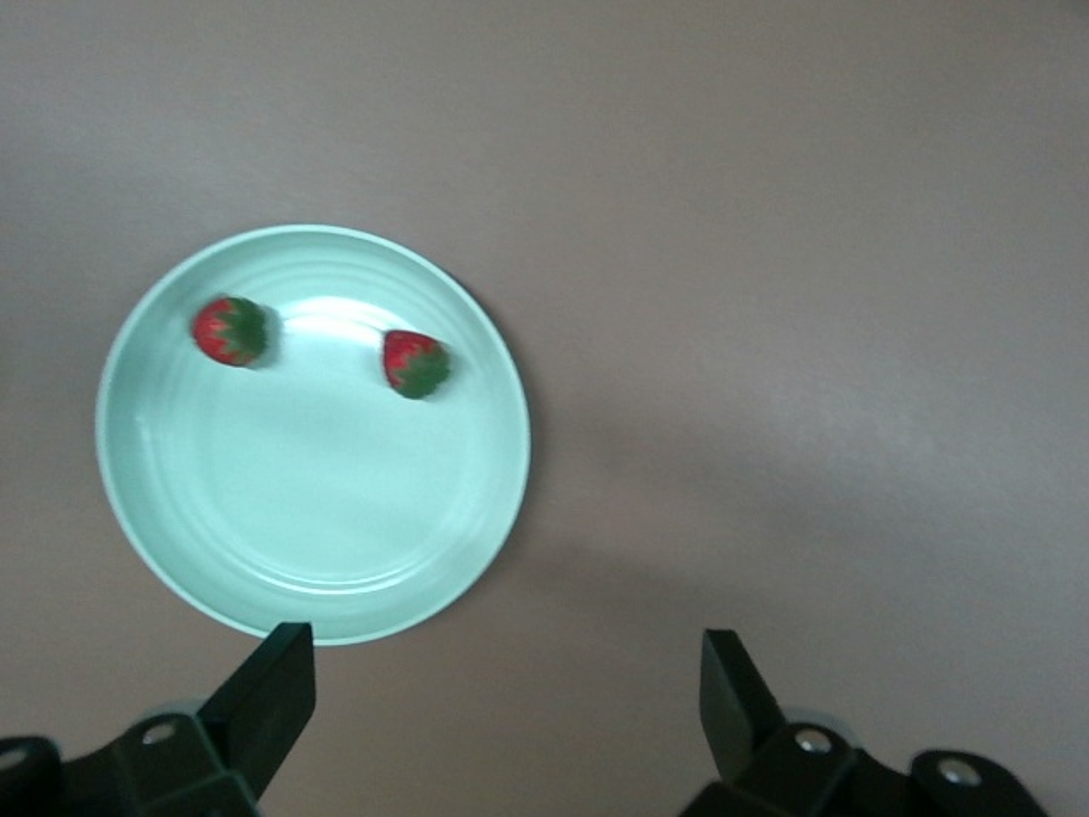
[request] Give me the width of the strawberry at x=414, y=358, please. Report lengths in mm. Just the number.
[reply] 30
